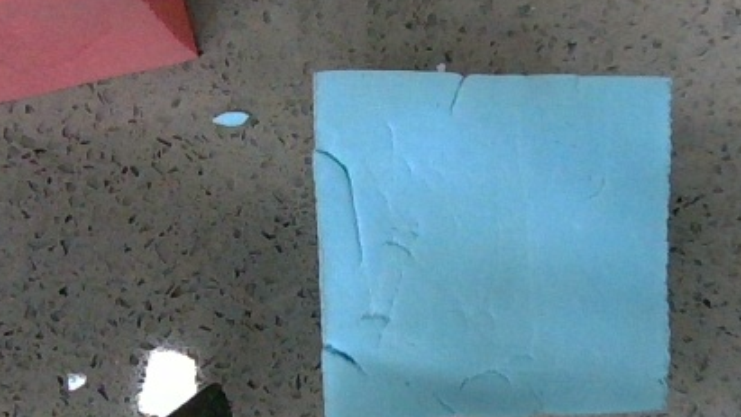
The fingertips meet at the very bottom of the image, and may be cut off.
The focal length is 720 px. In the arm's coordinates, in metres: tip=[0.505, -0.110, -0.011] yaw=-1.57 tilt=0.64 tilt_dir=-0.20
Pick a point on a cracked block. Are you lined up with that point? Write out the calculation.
Cracked block: pixel (494, 269)
Spot straight below the gripper: (499, 404)
Error right in the image: about -0.001 m
Error up in the image: about 0.023 m
Image right, in the arm's axes = (cos(yaw), sin(yaw)) = (cos(-1.57), sin(-1.57)) = (0.001, -1.000)
Image up, in the arm's axes = (-sin(yaw), cos(yaw)) = (1.000, 0.001)
Move = error right * image right + error up * image up = -0.001 * (0.001, -1.000) + 0.023 * (1.000, 0.001) = (0.023, 0.001) m
New position = tip + move = (0.505, -0.110) + (0.023, 0.001) = (0.528, -0.109) m
Distance to move = sqrt(0.023^2 + 0.001^2) = 0.023 m
Lined up (within 0.02 m)? 0.023 >= 0.02, so no
